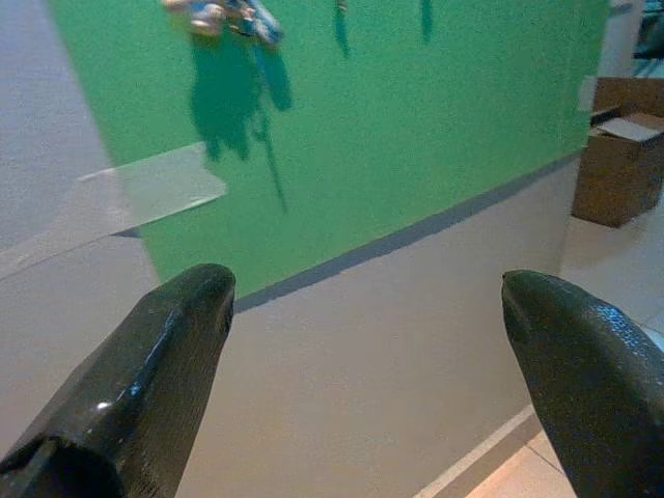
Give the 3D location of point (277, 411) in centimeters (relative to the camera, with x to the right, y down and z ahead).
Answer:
(-6.6, 17.6, 46.9)

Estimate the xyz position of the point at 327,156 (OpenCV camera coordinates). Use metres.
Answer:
(-0.008, -0.087, 0.371)

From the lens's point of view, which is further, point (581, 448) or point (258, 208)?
point (258, 208)

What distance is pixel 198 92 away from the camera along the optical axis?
0.969 ft

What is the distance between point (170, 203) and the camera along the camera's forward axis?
1.038ft

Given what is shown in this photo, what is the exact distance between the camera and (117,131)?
0.280m

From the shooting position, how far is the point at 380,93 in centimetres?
37.6

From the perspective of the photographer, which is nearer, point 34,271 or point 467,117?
point 34,271

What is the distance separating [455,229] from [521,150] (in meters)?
0.131

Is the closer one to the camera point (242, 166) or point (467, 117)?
point (242, 166)

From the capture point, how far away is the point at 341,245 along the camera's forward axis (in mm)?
421

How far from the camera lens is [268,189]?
1.158 feet

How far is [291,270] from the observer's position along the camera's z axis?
39.9 cm

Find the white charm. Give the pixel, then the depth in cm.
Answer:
(223,16), 27.7 cm

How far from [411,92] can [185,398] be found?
1.247ft

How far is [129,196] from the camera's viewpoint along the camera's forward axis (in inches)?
11.79

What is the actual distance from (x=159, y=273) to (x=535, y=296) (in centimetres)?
30.7

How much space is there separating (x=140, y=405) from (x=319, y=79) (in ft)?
1.065
